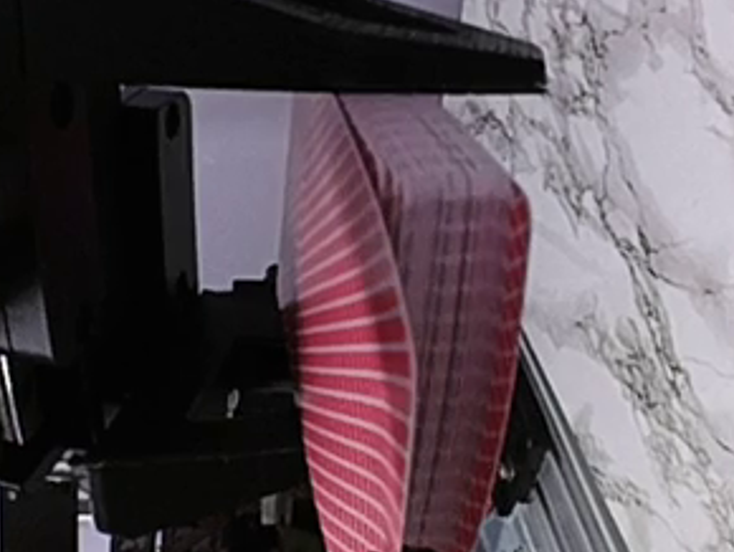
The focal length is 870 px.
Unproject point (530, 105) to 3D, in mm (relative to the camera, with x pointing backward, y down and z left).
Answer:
(-443, -88, -85)

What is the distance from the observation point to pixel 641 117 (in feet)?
1.080

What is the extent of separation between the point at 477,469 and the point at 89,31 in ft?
0.259

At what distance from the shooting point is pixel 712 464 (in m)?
0.280

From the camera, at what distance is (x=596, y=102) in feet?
1.204

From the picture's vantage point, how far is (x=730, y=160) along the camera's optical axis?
27.1 cm

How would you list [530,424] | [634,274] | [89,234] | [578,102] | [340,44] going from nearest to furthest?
[340,44]
[89,234]
[634,274]
[578,102]
[530,424]

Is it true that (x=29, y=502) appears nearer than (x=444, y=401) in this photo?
No

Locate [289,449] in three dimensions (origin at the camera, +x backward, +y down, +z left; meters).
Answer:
(-0.152, 0.031, 0.014)

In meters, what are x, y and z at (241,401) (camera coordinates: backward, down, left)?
(-0.177, 0.026, 0.025)

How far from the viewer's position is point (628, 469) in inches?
13.33

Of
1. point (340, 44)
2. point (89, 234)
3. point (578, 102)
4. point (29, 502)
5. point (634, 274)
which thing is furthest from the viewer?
point (29, 502)

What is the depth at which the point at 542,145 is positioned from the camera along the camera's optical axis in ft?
1.394

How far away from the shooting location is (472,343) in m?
0.099

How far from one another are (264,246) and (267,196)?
0.047 meters

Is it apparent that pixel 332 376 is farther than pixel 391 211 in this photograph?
Yes

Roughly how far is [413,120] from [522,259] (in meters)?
0.028

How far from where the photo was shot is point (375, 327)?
106mm

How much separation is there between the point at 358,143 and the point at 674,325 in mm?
228

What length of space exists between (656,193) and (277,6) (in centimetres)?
23.6

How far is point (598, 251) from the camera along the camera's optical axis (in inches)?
14.43

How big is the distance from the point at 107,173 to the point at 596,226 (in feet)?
0.863
